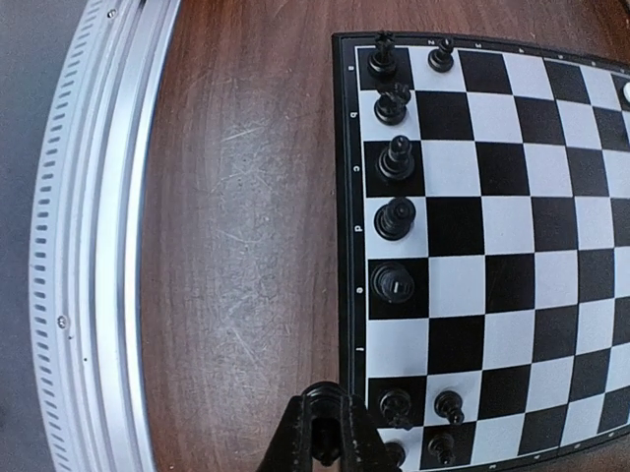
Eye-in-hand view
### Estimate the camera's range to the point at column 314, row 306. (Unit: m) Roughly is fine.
0.19m

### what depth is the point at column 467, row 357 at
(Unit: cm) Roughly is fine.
16cm

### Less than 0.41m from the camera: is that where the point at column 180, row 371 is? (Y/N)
Y

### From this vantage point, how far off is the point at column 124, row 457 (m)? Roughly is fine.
0.19m

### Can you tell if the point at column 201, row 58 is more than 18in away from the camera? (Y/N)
N

